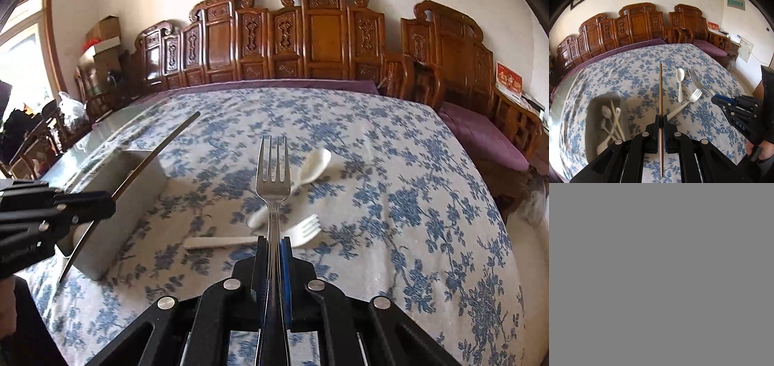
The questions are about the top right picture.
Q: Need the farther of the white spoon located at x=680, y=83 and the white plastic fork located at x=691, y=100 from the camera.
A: the white spoon
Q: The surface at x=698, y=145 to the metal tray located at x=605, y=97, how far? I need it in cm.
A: 26.7 cm
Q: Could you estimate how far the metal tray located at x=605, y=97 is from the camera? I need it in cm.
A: 22.8 cm
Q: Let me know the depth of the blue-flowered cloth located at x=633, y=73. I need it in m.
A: 0.361 m
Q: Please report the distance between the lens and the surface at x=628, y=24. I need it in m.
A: 0.825 m
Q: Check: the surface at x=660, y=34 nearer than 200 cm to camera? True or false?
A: true
